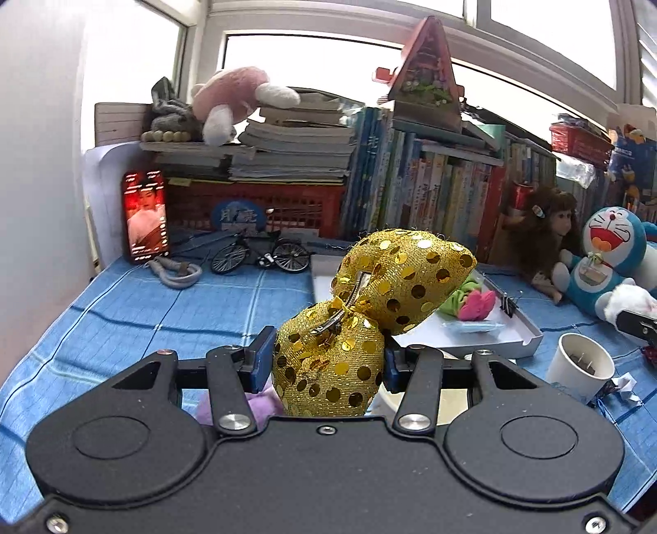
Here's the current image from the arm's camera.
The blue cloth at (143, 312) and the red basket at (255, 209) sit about 289 millimetres from each other.
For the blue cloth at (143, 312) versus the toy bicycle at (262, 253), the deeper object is the toy bicycle.
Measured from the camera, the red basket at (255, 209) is 559 millimetres away.
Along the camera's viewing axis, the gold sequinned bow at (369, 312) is 126 millimetres out.
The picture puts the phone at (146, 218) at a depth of 469 millimetres.
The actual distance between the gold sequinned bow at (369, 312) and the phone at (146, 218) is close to 488 millimetres.
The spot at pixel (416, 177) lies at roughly 604 millimetres from the camera.
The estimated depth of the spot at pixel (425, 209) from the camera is 638 millimetres.
